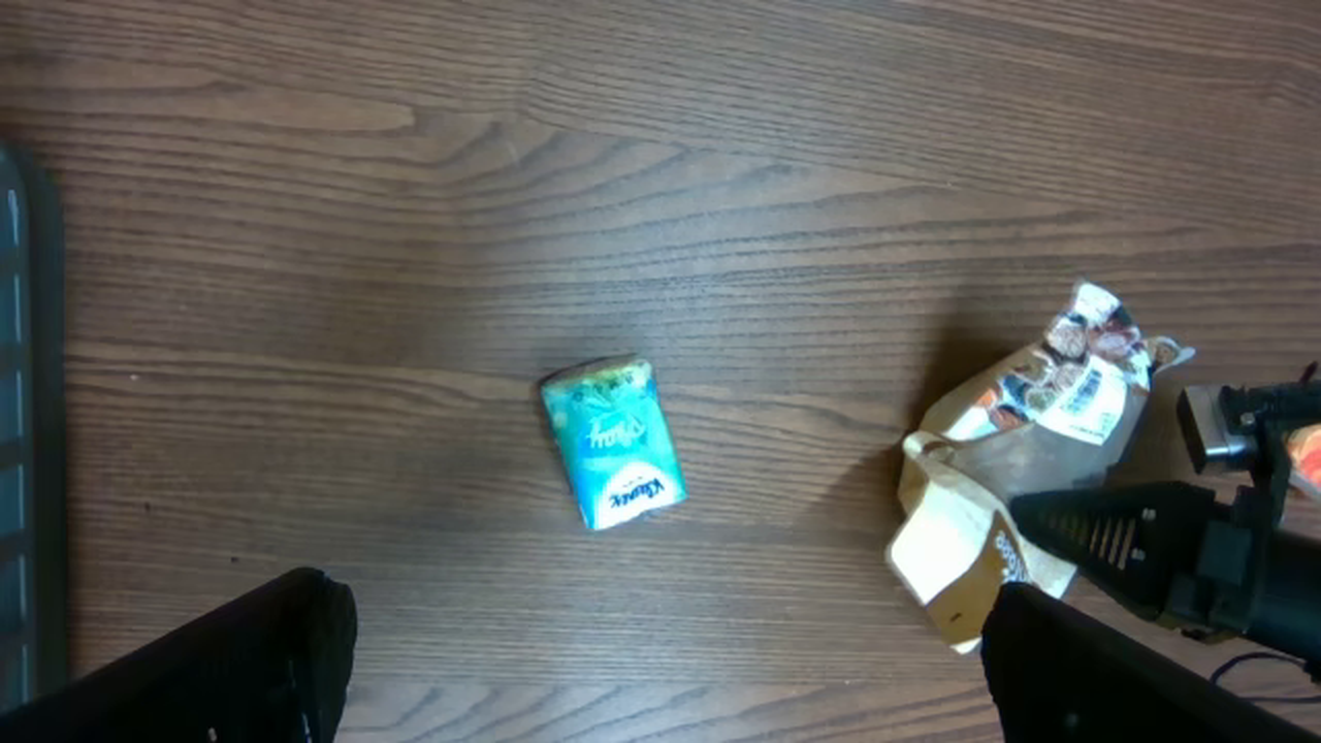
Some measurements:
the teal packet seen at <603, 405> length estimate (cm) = 7.6
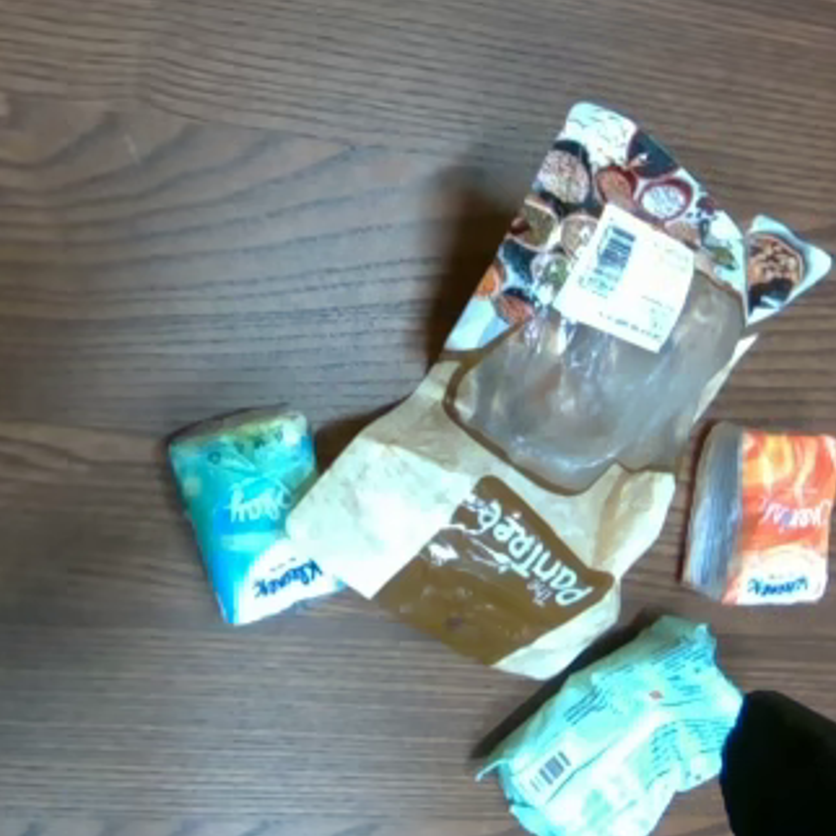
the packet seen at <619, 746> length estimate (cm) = 10.9
